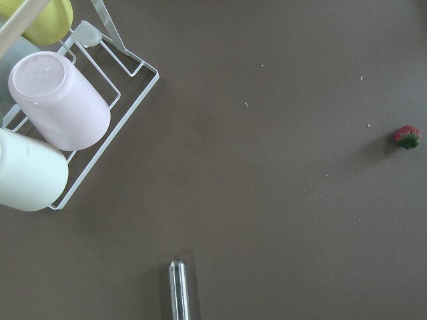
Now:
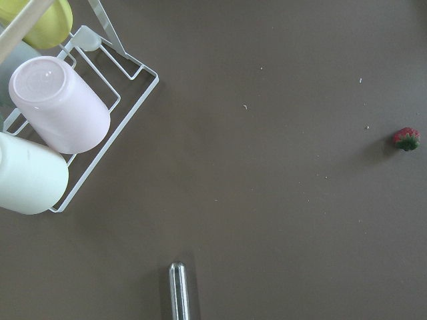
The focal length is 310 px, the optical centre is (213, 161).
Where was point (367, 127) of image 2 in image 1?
[368, 125]
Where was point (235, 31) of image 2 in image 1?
[236, 28]
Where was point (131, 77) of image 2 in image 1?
[132, 74]
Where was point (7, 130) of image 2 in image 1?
[7, 126]
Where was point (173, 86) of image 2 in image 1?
[174, 83]
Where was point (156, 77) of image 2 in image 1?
[156, 73]
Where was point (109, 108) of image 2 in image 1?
[109, 104]
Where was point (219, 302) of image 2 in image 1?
[219, 300]
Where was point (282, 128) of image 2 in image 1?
[283, 126]
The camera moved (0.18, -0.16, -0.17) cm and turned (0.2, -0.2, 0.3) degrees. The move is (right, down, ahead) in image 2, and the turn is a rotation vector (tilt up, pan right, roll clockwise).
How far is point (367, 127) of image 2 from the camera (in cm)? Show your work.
Same point in image 1: (368, 125)
Lens distortion: small
Corrected for the turn = (368, 125) rotated by (-0.2, 0.2, -0.3) degrees = (369, 125)
Disparity in x = 369 − 367 = 2 px, too small to triangulate
Depth by eye ≈ 44.3 cm
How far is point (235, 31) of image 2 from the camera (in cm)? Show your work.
Same point in image 1: (236, 28)
Lens distortion: small
Corrected for the turn = (236, 28) rotated by (-0.2, 0.2, -0.3) degrees = (236, 29)
Disparity in y = 29 − 31 = -2 px, too small to triangulate
Depth by eye ≈ 45.6 cm
